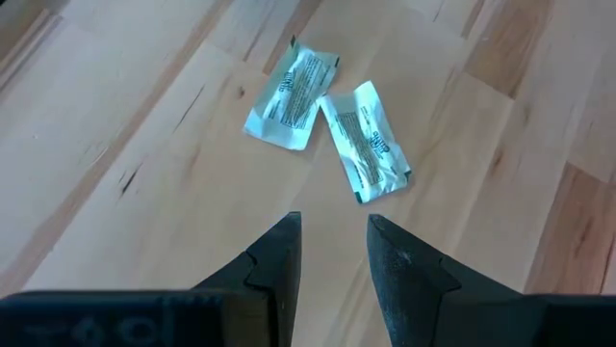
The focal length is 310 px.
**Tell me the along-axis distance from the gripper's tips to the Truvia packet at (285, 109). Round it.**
Still 8cm.

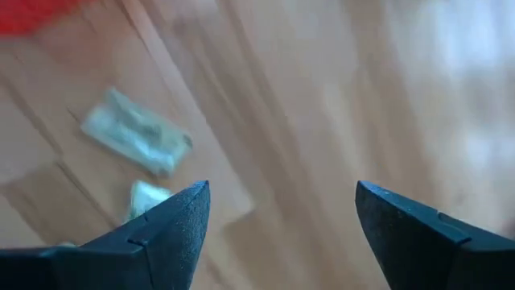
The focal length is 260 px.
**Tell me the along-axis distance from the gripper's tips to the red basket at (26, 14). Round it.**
Still 7cm.

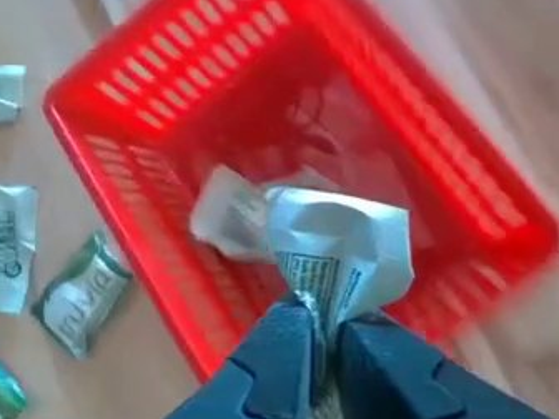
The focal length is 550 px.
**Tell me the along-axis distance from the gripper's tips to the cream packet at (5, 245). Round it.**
Still 15cm.

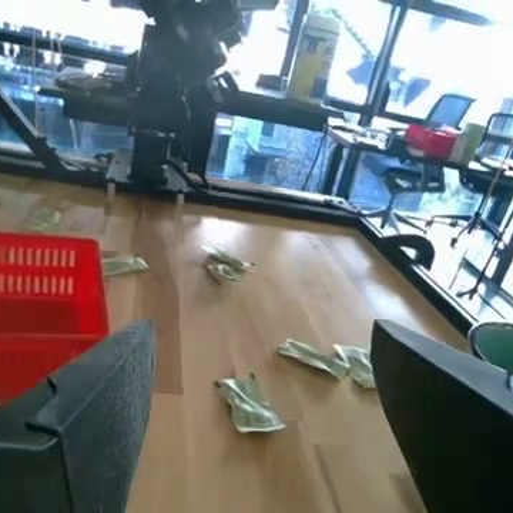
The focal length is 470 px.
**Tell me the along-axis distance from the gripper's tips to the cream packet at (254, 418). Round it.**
Still 17cm.

